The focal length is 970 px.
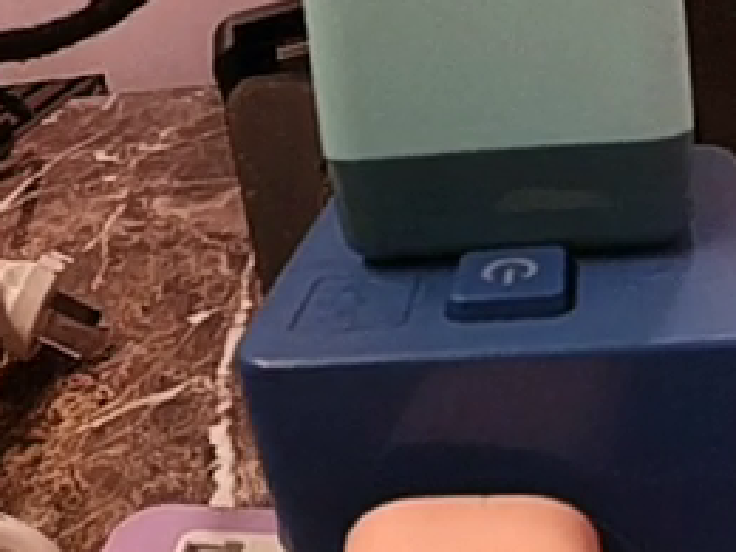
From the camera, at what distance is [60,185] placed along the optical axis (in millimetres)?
448

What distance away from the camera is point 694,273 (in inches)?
3.89

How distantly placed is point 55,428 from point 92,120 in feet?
1.09

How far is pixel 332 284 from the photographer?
0.11m

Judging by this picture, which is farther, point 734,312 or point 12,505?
point 12,505

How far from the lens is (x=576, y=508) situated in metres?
0.10

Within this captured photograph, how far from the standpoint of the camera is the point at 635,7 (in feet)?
0.30

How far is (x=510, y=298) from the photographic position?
9.6cm

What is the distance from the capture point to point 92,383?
27.6 cm

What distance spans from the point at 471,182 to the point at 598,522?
38mm

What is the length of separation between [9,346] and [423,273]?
0.19 m

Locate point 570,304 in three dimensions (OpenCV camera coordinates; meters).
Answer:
(0.020, 0.003, 0.096)

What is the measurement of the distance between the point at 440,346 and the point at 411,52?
0.03 m

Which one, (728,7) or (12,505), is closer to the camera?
(728,7)

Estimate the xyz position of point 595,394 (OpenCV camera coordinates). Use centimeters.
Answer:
(2.2, 1.1, 9.1)

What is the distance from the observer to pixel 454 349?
0.307 ft

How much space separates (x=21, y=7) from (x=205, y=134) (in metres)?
0.25

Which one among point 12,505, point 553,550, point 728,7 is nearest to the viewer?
point 553,550

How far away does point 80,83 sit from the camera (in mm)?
642

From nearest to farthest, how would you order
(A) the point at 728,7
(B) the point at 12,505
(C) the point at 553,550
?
(C) the point at 553,550
(A) the point at 728,7
(B) the point at 12,505

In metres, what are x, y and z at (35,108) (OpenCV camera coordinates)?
(-0.213, -0.108, 0.593)

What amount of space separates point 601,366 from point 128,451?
0.18 m
